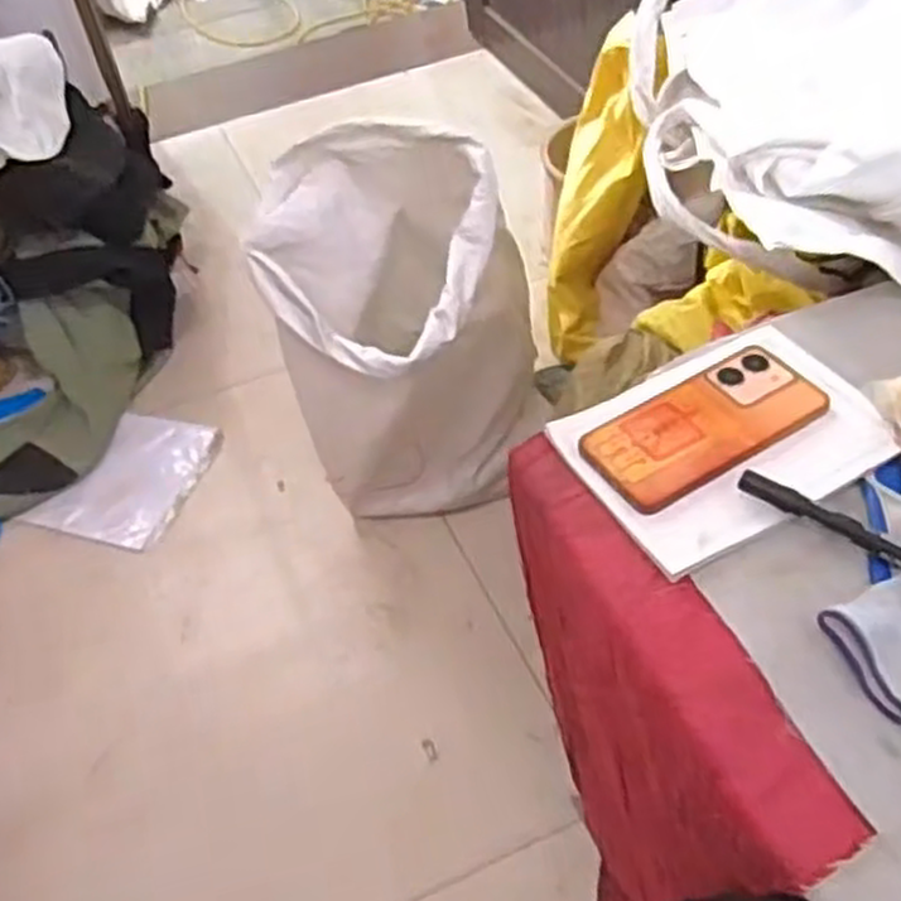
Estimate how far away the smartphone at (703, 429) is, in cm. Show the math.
Opposite edges: (607, 482), (802, 376)
Actual span across the view ≈ 15.6 cm
Apparent span = √((802 − 607)² + (482 − 376)²) = 222 px
Focal length ≈ 960 px
Distance = focal length × actual span ÷ apparent span = 960 × 15.6 ÷ 222 = 67.5 cm
